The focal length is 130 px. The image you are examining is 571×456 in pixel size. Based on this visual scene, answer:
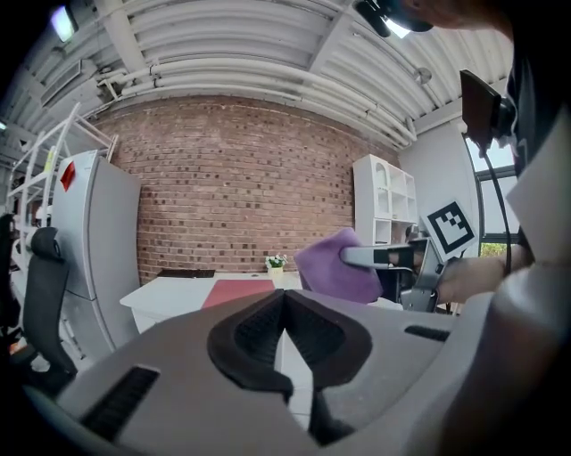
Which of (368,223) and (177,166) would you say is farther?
(368,223)

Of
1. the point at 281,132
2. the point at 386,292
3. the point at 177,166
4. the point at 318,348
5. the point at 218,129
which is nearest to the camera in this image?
the point at 318,348

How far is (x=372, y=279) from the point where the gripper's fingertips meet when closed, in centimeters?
14.4

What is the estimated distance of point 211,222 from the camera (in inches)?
40.68

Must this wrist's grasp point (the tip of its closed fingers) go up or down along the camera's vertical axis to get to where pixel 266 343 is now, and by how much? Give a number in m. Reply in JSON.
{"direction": "down", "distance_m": 0.030}

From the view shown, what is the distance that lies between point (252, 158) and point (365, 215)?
122.3 centimetres

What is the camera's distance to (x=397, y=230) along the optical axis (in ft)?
5.04

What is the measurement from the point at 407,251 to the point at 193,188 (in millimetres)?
1294

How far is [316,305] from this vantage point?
3.06 inches

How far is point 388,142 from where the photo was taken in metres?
1.68

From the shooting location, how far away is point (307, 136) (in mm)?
1294

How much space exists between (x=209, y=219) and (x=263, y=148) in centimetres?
81.2

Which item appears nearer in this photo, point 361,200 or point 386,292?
point 386,292

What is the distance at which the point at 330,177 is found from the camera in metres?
1.36

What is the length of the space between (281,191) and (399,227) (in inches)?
67.19

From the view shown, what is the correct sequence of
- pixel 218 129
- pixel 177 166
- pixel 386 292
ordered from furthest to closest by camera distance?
pixel 218 129
pixel 177 166
pixel 386 292

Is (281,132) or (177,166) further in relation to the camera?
(281,132)

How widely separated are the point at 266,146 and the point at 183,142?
0.78 meters

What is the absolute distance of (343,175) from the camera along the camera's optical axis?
1.41m

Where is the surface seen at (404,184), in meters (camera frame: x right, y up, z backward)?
(1.543, 0.516, -1.332)

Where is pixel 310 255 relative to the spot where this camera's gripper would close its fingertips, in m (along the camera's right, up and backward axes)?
(0.038, 0.002, -0.116)

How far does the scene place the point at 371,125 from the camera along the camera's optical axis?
4.551 ft

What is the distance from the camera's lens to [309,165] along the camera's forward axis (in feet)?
4.23

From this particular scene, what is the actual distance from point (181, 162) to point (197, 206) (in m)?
0.43

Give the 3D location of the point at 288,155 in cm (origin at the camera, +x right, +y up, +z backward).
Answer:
(5.3, 68.5, -122.9)

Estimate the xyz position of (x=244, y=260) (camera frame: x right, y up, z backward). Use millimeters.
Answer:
(-334, -302, -1104)

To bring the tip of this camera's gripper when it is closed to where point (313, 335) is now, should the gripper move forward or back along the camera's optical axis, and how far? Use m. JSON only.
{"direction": "back", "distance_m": 0.040}
